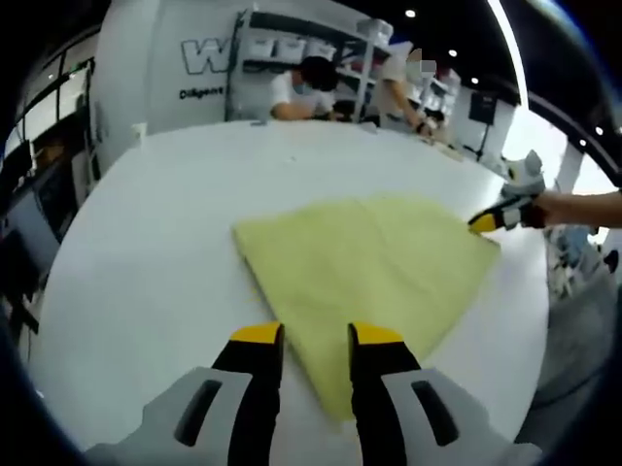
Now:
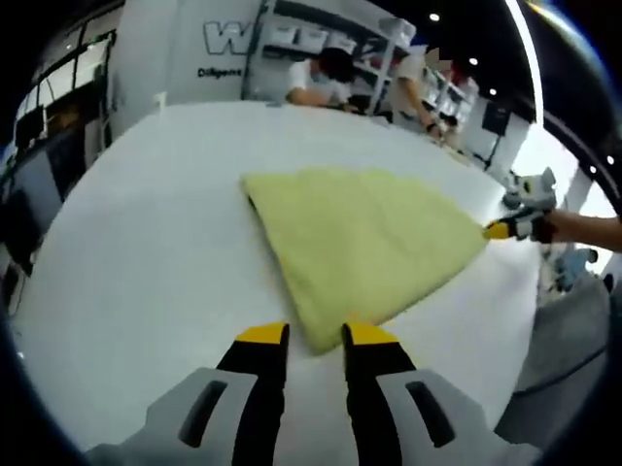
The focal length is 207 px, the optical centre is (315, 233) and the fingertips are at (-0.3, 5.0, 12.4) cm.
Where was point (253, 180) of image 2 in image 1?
[244, 231]
